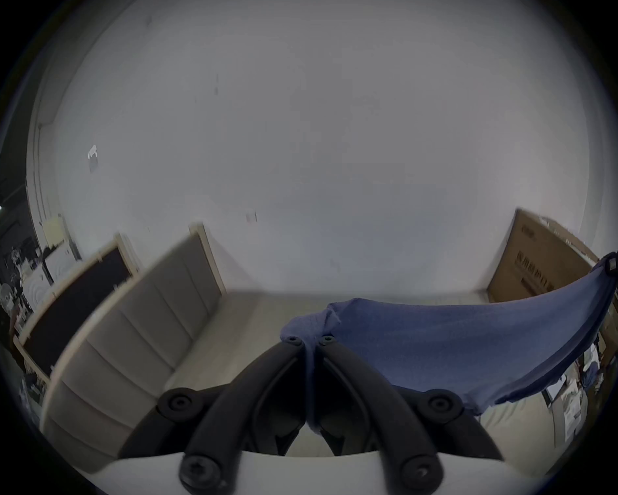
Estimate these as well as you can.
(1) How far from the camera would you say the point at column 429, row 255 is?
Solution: 691 millimetres
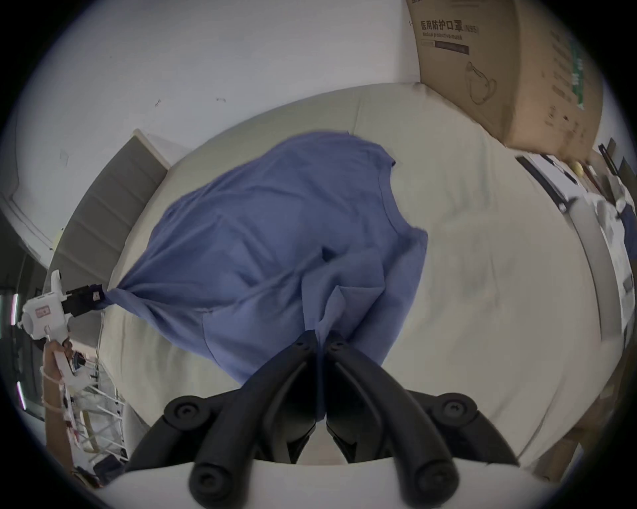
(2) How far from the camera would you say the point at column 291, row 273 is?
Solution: 224 millimetres
